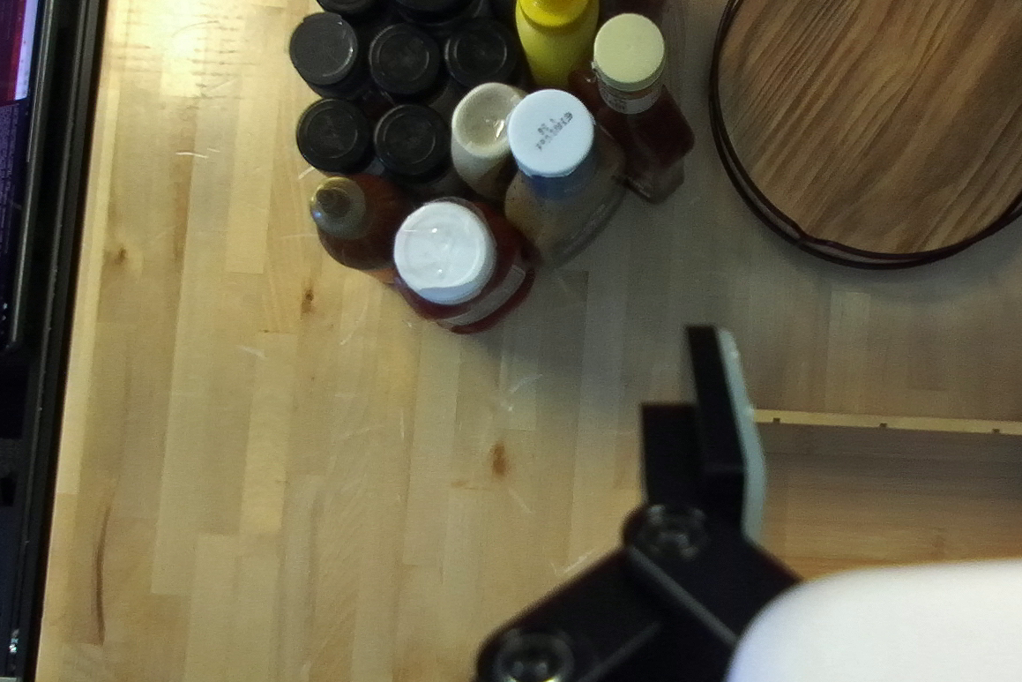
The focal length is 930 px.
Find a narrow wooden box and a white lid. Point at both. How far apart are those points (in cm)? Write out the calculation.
Narrow wooden box: at (895, 489), depth ≈ 62.7 cm
White lid: at (443, 243), depth ≈ 49.4 cm
Offset across the image ≈ 32.0 cm
Depth offset = 62.7 − 49.4 = 13.3 cm
Straight-line distance = √(offset across the image² + depth offset²) = √(32.0² + 13.3²) = 34.7 cm
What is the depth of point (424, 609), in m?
0.632
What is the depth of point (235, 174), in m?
0.650
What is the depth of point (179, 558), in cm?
63.5
